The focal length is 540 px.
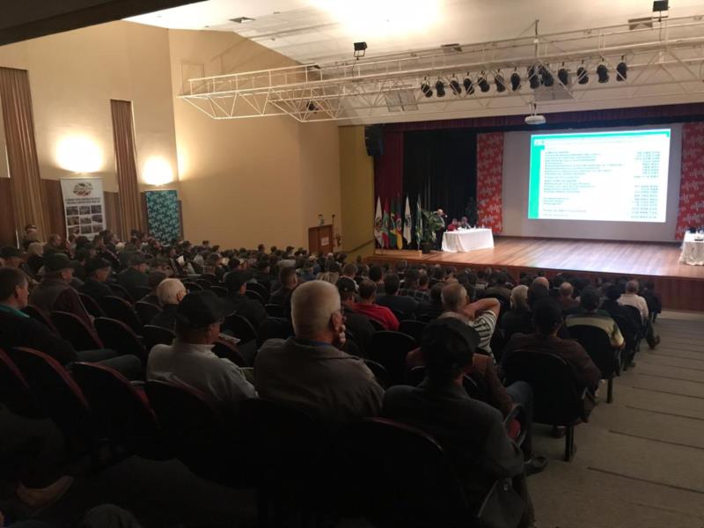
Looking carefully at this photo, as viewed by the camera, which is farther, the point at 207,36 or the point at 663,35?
the point at 207,36

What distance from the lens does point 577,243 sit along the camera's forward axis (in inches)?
611

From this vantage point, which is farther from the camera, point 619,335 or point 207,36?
point 207,36

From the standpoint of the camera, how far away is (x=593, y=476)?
3016 millimetres

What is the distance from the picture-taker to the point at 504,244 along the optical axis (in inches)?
625

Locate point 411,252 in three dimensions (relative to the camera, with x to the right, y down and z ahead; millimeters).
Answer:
(1700, -340, 15445)

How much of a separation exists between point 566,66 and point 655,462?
10576 millimetres

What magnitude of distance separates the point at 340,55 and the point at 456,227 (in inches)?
224

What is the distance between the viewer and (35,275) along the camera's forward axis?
5.52 metres

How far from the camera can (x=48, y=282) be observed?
14.3 feet

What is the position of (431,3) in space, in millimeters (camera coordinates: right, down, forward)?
(1386, -4525, 9391)

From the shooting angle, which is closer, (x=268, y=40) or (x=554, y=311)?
(x=554, y=311)

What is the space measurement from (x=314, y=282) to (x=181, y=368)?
72cm

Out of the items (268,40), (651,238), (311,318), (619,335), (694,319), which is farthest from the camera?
(651,238)

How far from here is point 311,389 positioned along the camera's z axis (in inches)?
83.0

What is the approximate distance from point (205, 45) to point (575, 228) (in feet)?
37.2

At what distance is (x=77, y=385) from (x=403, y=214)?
13.7 m

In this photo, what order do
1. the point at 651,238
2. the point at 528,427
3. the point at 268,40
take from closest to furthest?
the point at 528,427 → the point at 268,40 → the point at 651,238

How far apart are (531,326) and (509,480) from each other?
234 centimetres

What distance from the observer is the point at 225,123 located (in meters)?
14.0

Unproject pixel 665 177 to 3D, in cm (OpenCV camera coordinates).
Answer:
(812, -224, 1398)

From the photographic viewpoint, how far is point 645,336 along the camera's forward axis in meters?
6.83

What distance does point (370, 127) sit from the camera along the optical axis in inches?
600
